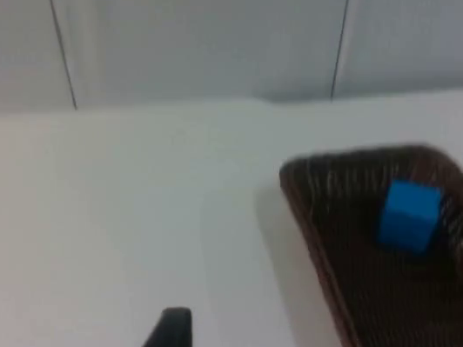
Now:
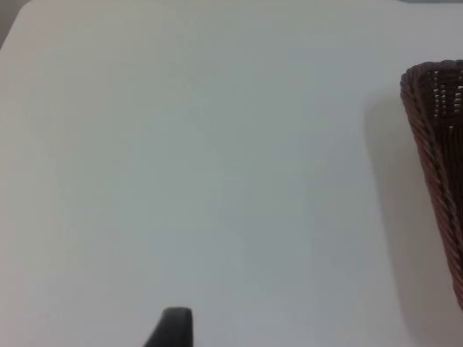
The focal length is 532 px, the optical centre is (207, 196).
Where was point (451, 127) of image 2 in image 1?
[326, 207]
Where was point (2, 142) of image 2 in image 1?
out of view
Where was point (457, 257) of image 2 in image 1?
[342, 323]
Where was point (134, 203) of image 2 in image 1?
[48, 311]
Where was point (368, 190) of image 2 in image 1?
[265, 271]
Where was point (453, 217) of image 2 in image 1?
[335, 290]
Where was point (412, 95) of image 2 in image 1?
[290, 185]
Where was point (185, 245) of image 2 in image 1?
[102, 346]
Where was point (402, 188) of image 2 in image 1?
[293, 266]
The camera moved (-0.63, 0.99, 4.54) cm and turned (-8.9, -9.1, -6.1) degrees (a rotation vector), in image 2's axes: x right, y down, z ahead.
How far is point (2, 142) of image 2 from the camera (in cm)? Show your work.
Same point in image 1: out of view, so can't triangulate
Depth by eye: about 56.4 cm
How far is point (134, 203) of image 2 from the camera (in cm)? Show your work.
Same point in image 1: (48, 311)
Lens distortion: small
With the camera's turn undone = (48, 311) rotated by (8.9, 9.1, 6.1) degrees = (132, 212)
Disparity in y = 212 - 203 = 9 px, too small to triangulate
Depth by eye: about 50.5 cm
